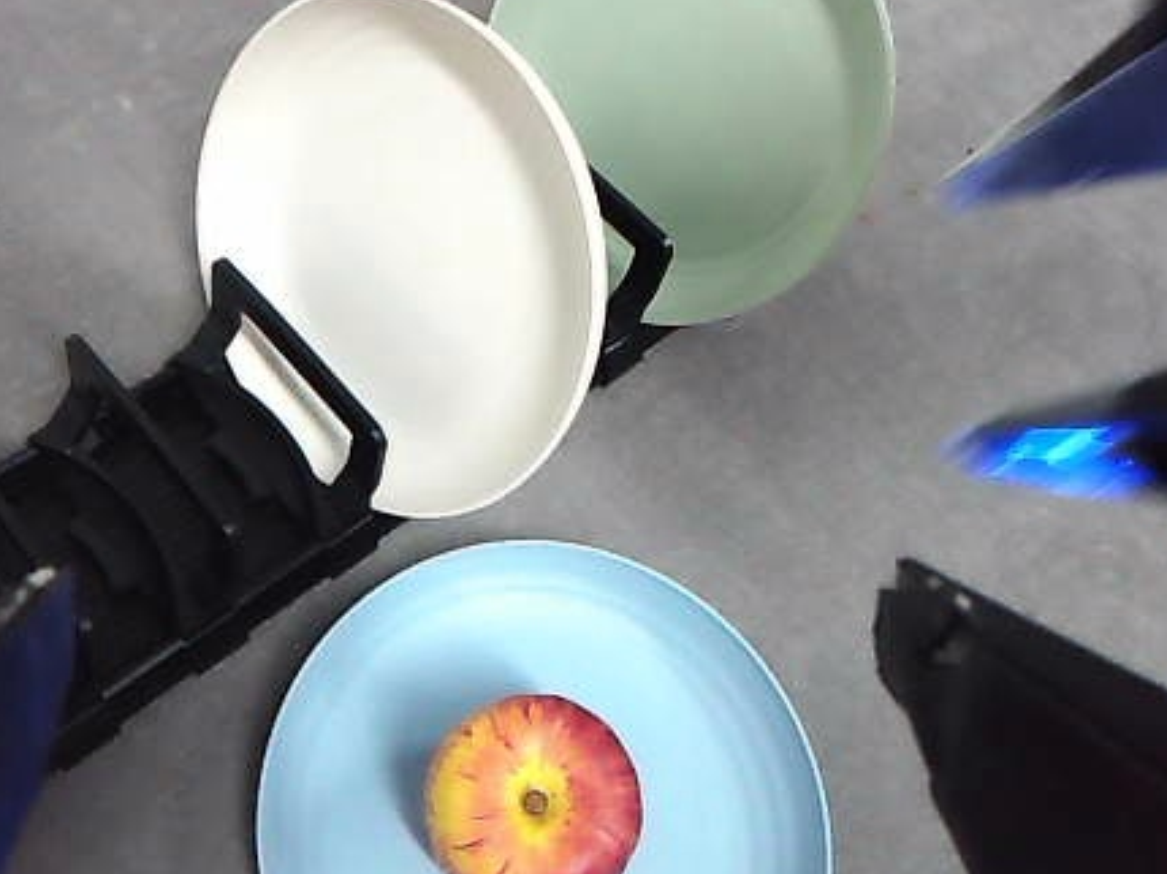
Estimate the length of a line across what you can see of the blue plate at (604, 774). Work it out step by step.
Real size ≈ 20.0 cm
Edges: (264, 774), (818, 774)
Size in pixels = 818 - 264 = 554 px
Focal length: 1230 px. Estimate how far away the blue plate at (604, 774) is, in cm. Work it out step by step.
Distance from the camera = focal length × real size / size in pixels = 1230 × 20.0 / 554 = 44.4 cm
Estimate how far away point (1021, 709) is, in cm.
10.6
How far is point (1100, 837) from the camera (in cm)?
9.6
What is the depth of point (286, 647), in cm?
48.2
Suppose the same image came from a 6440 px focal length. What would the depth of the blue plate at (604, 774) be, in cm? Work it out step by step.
Distance from the camera = focal length × real size / size in pixels = 6440 × 20.0 / 554 = 232.5 cm
